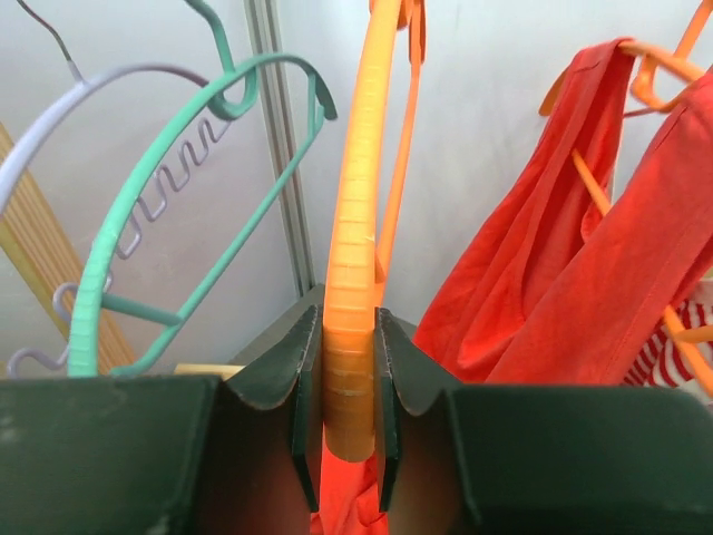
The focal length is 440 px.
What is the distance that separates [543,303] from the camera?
28.4cm

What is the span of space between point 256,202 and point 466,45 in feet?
1.229

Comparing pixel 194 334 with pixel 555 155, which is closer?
pixel 555 155

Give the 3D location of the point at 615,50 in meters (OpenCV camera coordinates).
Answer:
(0.177, -0.149, 0.297)

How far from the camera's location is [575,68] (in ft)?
1.171

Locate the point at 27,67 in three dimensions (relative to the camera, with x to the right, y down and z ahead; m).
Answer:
(-0.285, -0.172, 0.373)

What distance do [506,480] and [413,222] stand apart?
2.035 feet

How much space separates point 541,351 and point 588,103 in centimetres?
18.6

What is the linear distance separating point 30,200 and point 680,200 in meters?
0.434

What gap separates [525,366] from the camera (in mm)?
298

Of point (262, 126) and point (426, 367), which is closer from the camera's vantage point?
point (426, 367)

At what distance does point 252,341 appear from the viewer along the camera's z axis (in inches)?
29.65

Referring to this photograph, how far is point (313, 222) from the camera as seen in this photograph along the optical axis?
0.765 metres

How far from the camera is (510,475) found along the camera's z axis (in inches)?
1.17

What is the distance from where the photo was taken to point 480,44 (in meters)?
0.462

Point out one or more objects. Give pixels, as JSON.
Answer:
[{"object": "orange hanger", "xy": [354, 246]}]

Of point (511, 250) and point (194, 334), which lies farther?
point (194, 334)

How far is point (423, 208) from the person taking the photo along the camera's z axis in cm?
61.9
